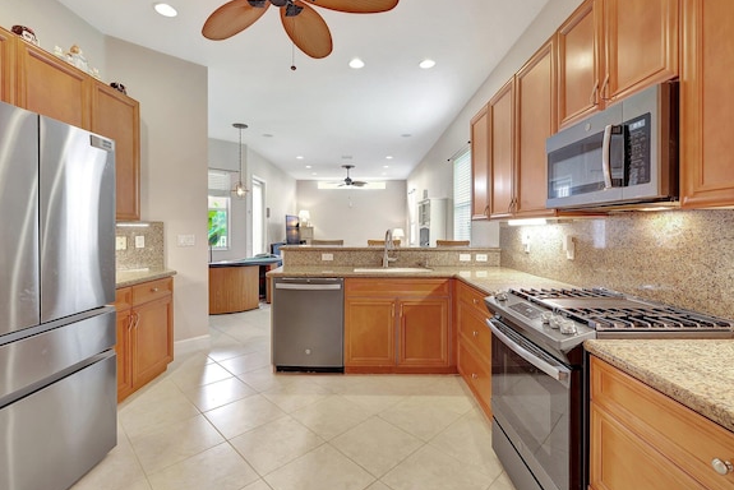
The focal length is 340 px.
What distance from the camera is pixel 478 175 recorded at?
2961mm

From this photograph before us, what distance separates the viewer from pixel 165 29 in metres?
2.92

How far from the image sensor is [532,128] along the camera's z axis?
207cm

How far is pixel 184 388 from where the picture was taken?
2.79 meters

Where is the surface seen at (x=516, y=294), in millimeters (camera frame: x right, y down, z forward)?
(827, 269, 1874)

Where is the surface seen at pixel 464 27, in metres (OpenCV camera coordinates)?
(0.81, -1.83, 2.78)

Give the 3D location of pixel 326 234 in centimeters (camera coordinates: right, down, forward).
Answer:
(-134, -37, 1110)

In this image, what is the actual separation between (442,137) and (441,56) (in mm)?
2893

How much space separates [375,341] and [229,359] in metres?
1.54

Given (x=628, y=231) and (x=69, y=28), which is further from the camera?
(x=69, y=28)

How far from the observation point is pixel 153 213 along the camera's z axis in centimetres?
338

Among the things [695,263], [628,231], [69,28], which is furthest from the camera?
[69,28]

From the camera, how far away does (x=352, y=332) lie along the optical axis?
2.98 metres

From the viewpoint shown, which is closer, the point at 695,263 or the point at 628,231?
the point at 695,263

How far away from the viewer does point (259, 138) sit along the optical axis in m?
6.19

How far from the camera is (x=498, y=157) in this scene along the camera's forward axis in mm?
2551

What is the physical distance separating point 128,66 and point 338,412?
11.9 ft

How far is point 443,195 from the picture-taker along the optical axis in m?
6.16

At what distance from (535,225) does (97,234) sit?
3.01 meters

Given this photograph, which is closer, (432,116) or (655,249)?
(655,249)

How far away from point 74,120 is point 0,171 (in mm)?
1236

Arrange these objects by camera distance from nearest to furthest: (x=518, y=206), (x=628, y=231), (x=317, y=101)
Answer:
(x=628, y=231)
(x=518, y=206)
(x=317, y=101)

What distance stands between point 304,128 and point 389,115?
1.50 meters
